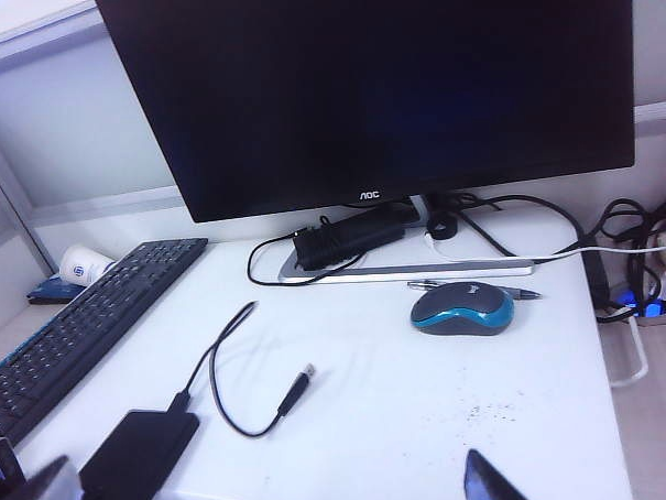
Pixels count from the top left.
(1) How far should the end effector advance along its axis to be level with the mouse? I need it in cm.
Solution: approximately 32.2 cm
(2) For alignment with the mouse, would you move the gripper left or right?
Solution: right
